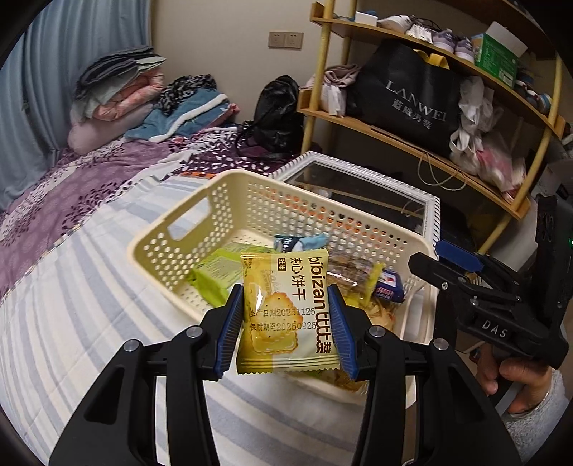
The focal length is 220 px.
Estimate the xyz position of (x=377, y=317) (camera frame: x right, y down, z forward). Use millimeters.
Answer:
(84, 74, 177)

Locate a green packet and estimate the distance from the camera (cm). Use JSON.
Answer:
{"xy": [218, 269], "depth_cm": 21.3}

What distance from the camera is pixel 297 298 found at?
0.373 feet

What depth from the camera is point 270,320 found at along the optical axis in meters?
0.107

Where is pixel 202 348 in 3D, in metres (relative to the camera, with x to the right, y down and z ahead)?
(-0.030, 0.041, 0.069)

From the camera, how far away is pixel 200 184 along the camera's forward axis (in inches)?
18.44

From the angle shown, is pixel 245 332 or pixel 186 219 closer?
pixel 245 332

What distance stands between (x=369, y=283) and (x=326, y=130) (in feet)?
2.729

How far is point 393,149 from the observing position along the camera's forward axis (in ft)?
2.508

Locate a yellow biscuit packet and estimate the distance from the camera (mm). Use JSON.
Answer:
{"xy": [287, 312], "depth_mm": 110}

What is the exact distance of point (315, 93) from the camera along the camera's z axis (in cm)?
55.6

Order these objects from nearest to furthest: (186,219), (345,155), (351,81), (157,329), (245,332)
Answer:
1. (245,332)
2. (157,329)
3. (186,219)
4. (351,81)
5. (345,155)

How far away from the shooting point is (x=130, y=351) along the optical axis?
0.056 m

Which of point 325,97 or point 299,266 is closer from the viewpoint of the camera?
point 299,266

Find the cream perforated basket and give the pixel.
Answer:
[172,222]

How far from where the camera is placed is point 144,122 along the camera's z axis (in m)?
0.957

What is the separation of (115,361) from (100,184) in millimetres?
889

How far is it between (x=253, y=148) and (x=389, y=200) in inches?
22.25

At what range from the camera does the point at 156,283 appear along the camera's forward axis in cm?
15.8

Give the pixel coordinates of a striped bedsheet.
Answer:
(72, 323)

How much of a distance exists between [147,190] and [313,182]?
0.501 meters
